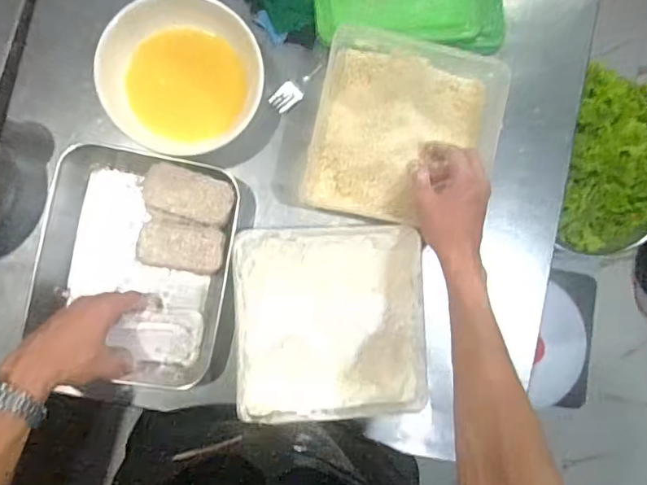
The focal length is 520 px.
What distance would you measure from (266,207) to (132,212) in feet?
0.527

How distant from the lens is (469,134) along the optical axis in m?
0.647

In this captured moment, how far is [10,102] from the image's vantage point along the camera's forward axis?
62.7 cm

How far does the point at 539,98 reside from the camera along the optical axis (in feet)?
2.175

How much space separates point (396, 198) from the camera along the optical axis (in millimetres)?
609

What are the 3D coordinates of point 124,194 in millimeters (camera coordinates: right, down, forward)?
(-238, -58, 624)

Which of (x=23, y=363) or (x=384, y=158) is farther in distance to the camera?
(x=384, y=158)

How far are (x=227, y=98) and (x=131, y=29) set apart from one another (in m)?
0.121

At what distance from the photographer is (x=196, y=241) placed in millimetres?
587

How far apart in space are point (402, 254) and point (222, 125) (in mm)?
262

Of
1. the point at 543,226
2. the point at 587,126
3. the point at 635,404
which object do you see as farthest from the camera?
the point at 635,404

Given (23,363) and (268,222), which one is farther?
(268,222)

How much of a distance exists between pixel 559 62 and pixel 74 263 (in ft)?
2.114

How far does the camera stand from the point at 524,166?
67.2cm

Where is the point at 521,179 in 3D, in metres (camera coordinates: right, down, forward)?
(0.260, -0.083, 0.674)

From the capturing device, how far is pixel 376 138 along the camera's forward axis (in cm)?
61.6

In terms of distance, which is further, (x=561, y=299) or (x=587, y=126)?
(x=561, y=299)

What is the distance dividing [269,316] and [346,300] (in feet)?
0.300

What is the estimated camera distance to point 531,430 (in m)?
0.405

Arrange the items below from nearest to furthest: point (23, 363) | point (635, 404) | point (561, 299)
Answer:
point (23, 363)
point (561, 299)
point (635, 404)

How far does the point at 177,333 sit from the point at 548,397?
74.5 centimetres

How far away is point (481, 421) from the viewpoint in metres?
0.417

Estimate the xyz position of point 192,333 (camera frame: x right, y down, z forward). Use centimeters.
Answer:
(-15.6, 10.8, 61.8)
